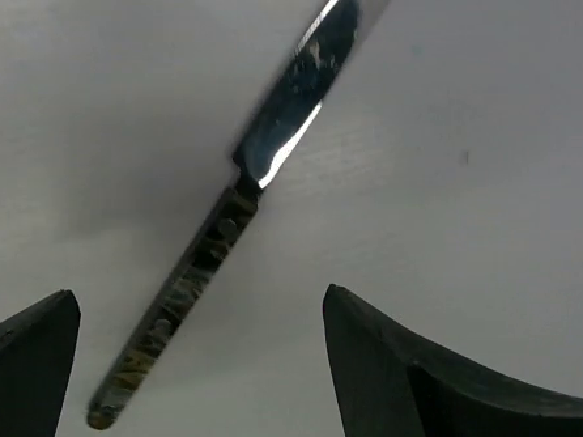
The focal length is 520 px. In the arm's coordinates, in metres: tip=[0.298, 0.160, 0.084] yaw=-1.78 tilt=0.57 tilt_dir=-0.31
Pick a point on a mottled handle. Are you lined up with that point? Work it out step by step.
Mottled handle: at (232, 213)
Spot straight below the gripper: (196, 247)
Offset right in the picture ≈ 0.013 m
Offset up in the picture ≈ 0.012 m
Picture right, in the arm's axes = (cos(yaw), sin(yaw)) = (cos(-1.78), sin(-1.78)) = (-0.208, -0.978)
Picture up, in the arm's axes = (-sin(yaw), cos(yaw)) = (0.978, -0.208)
Move = offset right * picture right + offset up * picture up = 0.013 * (-0.208, -0.978) + 0.012 * (0.978, -0.208) = (0.009, -0.015) m
New position = tip + move = (0.298, 0.160) + (0.009, -0.015) = (0.307, 0.145) m
Distance to move = sqrt(0.009^2 + (-0.015)^2) = 0.017 m
Lined up (within 0.02 m)? 0.017 < 0.02, so yes
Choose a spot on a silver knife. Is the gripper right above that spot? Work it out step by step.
Silver knife: at (350, 13)
Spot straight below the gripper: (196, 247)
Offset right in the picture ≈ 0.053 m
Offset up in the picture ≈ 0.080 m
Picture right, in the arm's axes = (cos(yaw), sin(yaw)) = (cos(-1.78), sin(-1.78)) = (-0.208, -0.978)
Picture up, in the arm's axes = (-sin(yaw), cos(yaw)) = (0.978, -0.208)
Move = offset right * picture right + offset up * picture up = 0.053 * (-0.208, -0.978) + 0.080 * (0.978, -0.208) = (0.067, -0.068) m
New position = tip + move = (0.298, 0.160) + (0.067, -0.068) = (0.365, 0.092) m
Distance to move = sqrt(0.067^2 + (-0.068)^2) = 0.095 m
Lined up (within 0.02 m)? 0.095 >= 0.02, so no
